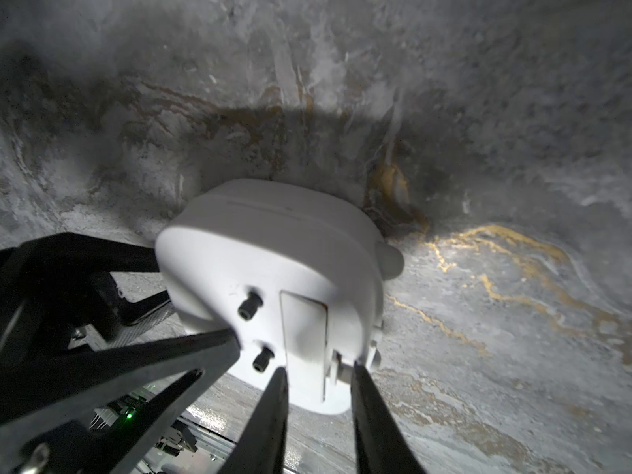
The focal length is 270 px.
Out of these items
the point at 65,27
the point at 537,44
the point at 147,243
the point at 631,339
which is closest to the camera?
the point at 537,44

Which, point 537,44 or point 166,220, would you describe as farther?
point 166,220

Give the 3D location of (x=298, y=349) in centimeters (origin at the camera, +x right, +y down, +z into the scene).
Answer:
(-0.6, 4.0, 10.2)

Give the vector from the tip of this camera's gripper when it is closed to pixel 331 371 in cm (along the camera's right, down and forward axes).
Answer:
(0.3, -0.2, 0.5)

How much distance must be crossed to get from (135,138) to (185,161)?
0.03 m

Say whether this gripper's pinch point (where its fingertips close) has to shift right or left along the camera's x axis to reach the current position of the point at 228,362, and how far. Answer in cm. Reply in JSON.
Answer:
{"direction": "left", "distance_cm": 4.0}

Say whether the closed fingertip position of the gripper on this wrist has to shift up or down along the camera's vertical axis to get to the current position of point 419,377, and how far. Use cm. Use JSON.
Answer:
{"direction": "down", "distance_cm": 2.2}

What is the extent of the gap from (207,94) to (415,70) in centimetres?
7.9

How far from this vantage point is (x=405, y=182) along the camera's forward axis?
9.3 cm

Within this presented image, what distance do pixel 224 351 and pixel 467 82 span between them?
0.12 metres

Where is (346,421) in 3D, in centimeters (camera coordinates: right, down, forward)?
(2.3, 12.9, 20.1)

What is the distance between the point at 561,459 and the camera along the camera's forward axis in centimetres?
13.4

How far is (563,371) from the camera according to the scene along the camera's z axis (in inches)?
4.23

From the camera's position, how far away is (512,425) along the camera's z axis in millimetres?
135

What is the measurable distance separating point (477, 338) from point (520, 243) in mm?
48

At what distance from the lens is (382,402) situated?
0.08 metres

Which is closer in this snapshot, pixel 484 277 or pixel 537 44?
pixel 537 44

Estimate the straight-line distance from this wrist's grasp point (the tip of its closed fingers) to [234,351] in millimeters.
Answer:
42

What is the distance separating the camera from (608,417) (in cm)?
11.0

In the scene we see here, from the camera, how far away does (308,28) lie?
0.08 m

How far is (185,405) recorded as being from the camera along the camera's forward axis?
0.11m

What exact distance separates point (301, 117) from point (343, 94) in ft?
0.06

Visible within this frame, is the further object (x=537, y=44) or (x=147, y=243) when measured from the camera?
(x=147, y=243)

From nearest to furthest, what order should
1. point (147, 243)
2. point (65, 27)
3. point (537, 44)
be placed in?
point (537, 44) < point (65, 27) < point (147, 243)

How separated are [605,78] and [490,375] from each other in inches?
4.54

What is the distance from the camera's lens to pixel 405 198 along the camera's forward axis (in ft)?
0.32

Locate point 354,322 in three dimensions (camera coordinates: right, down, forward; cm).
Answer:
(1.2, 2.5, 8.4)
